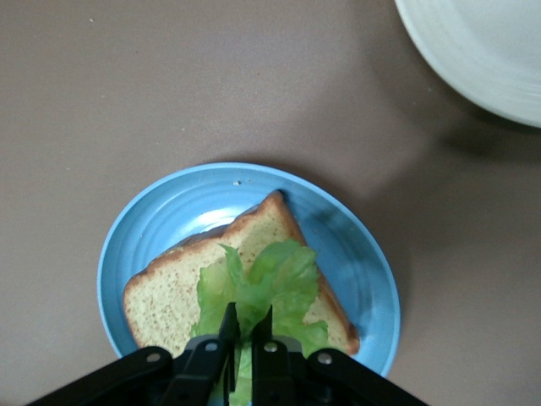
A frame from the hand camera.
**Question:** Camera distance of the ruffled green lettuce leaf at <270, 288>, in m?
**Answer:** 0.152 m.

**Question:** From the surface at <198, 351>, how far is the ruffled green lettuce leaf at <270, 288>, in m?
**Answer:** 0.046 m.

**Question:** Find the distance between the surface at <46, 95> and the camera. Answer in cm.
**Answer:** 22.7 cm.

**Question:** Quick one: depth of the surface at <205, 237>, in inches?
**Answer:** 8.1 in.

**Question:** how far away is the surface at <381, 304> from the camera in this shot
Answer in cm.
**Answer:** 20.1 cm.

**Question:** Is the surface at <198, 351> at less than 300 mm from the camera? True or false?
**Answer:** True.

